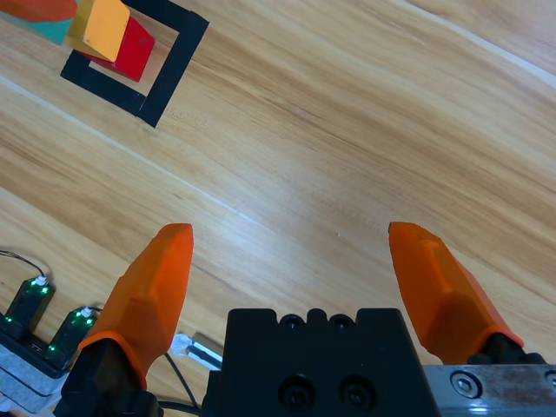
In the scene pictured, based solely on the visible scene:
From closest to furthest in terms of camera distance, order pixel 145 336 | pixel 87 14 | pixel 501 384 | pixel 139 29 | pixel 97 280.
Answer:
pixel 501 384 < pixel 145 336 < pixel 87 14 < pixel 139 29 < pixel 97 280

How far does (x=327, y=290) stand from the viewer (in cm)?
29.5

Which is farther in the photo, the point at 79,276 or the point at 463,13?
the point at 79,276

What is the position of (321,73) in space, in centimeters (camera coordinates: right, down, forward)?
(3.6, -11.9, 28.4)

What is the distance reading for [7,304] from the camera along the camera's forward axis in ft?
1.067

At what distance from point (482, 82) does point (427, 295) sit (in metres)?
0.241

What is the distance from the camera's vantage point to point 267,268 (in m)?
0.299

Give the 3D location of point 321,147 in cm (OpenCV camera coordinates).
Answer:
(3.7, -5.8, 28.8)

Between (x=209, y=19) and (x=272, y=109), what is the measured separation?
0.094 m

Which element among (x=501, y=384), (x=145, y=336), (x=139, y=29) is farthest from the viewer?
(x=139, y=29)

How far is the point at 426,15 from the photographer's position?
272 millimetres

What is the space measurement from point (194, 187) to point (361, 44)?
185 millimetres

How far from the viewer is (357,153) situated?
28.5cm

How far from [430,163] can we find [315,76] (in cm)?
12.0

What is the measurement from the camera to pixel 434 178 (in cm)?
28.0

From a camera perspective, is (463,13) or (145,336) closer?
(145,336)

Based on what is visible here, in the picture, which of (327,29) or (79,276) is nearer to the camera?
(327,29)

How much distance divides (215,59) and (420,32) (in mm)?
172

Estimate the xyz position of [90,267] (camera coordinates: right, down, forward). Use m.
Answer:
(-0.174, 0.048, 0.314)

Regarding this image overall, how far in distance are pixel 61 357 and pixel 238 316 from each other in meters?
0.314

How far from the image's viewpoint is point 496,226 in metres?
0.278

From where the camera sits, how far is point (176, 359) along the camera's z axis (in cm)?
31.2

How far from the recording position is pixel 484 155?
0.903 feet
